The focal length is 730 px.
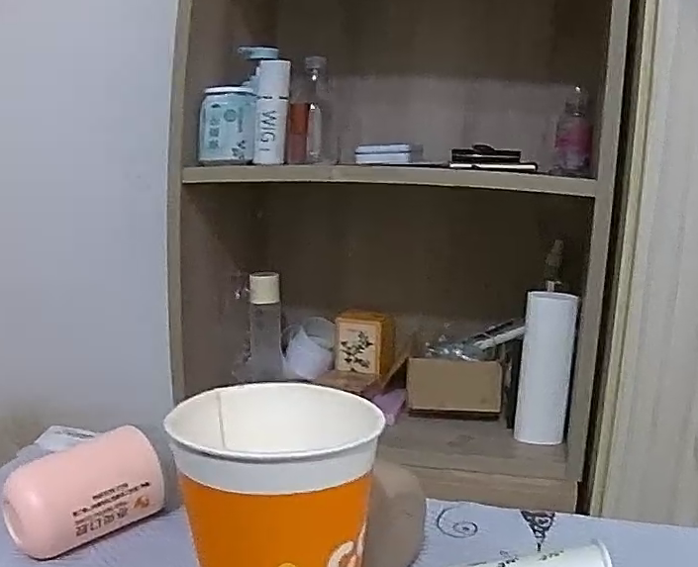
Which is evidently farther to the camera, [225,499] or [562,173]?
[562,173]

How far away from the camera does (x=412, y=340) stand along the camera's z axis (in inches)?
42.19

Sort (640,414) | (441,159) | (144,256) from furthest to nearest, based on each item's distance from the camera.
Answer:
(144,256), (441,159), (640,414)

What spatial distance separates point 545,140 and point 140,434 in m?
0.731

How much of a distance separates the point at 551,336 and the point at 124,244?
803 millimetres

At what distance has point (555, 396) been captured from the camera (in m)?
0.826

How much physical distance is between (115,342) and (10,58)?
0.608 meters

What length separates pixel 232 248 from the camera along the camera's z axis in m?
1.001

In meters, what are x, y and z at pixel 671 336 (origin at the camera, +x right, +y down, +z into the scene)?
(0.310, 0.045, 0.662)

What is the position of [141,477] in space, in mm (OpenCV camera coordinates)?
(-139, 119, 458)

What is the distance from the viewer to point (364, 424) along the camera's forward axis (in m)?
0.304

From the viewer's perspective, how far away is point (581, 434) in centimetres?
77.1

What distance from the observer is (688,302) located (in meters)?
0.653

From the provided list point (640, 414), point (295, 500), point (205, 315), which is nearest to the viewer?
point (295, 500)

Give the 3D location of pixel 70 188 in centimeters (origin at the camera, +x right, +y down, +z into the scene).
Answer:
(-52.0, -19.5, 130.1)

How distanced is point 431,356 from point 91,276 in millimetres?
697

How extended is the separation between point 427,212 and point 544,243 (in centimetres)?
17.3

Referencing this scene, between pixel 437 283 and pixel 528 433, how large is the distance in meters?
0.299

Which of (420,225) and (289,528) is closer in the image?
(289,528)

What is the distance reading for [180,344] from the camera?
88.1 centimetres

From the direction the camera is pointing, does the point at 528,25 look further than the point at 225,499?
Yes

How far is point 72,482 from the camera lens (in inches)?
16.89

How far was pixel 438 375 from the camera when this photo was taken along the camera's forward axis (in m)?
0.916
